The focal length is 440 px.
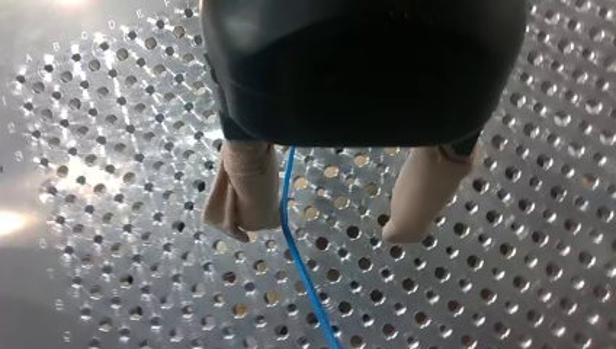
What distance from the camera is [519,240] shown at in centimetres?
25.8

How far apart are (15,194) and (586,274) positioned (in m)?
0.351

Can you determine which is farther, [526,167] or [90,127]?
[90,127]

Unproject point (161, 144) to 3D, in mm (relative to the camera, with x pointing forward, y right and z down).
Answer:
(281, -96, -28)

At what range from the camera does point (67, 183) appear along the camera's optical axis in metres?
0.282

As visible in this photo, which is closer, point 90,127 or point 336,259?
point 336,259

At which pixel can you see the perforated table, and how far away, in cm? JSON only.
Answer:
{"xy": [509, 290], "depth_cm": 25.5}

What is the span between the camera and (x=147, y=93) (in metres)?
0.285

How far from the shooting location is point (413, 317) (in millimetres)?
257

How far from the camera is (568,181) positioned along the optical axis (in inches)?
10.23

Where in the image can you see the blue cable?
(295, 252)

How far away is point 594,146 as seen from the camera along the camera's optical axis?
0.261 meters

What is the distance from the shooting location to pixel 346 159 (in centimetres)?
27.1

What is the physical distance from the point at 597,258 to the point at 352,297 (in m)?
0.142

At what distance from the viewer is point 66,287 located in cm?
27.3

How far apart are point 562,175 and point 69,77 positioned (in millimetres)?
315

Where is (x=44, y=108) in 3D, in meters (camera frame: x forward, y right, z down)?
(0.289, -0.175, -0.052)

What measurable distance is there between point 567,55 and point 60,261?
336mm
